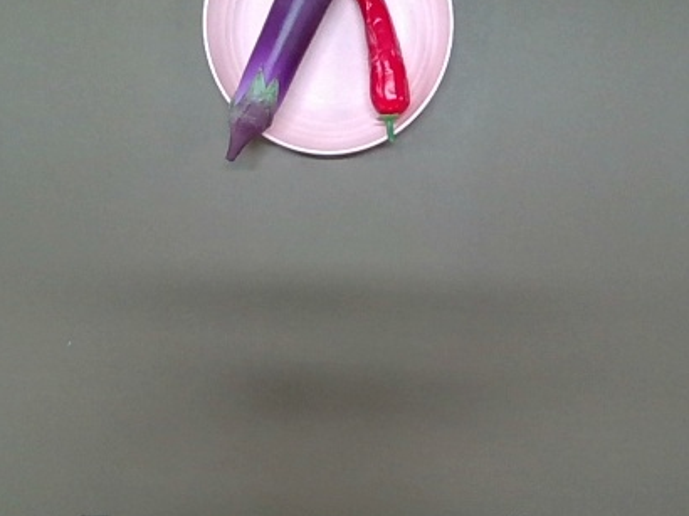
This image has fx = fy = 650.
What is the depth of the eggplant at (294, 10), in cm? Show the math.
Physical size ≈ 3.8 cm
Endpoints: (274, 0), (319, 23)
Size in pixels = √((319 − 274)² + (23 − 0)²) = 51 px
Distance from the camera = focal length × physical size / size in pixels = 650 × 3.8 / 51 = 48.4 cm
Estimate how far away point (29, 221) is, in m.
0.565
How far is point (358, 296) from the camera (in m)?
0.570
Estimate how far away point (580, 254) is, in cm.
56.0
